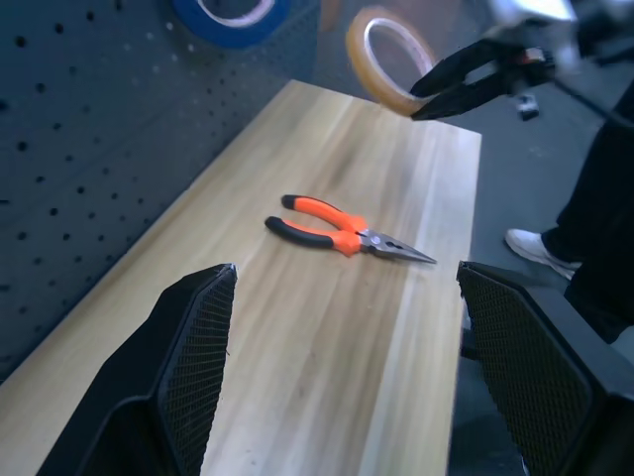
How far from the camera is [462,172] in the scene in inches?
18.83

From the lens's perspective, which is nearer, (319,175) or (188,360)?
(188,360)

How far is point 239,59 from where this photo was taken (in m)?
0.40

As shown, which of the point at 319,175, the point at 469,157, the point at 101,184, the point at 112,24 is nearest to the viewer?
the point at 112,24

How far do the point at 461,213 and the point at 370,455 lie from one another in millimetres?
271

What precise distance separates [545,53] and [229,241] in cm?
28.9

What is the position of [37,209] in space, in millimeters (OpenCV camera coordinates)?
(-167, -18, 230)

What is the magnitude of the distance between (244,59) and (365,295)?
27.3 centimetres

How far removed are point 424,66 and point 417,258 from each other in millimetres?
181

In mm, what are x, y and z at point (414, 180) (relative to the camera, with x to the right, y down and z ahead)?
(113, -68, 453)

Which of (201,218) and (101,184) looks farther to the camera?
(201,218)

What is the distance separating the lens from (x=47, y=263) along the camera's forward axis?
253 millimetres

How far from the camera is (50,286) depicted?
0.867 feet

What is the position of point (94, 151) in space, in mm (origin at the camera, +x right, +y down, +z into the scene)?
(-147, -58, 256)

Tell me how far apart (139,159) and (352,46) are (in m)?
0.19

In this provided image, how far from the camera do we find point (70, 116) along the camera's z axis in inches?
8.93

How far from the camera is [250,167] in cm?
43.1

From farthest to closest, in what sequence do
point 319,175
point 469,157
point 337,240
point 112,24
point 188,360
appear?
point 469,157 > point 319,175 > point 337,240 > point 112,24 > point 188,360

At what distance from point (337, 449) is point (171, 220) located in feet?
0.80

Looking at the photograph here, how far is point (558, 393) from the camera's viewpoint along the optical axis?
64 millimetres

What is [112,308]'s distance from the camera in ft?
0.98

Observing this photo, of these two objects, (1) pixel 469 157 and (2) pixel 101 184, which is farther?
(1) pixel 469 157

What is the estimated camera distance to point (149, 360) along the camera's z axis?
0.207ft
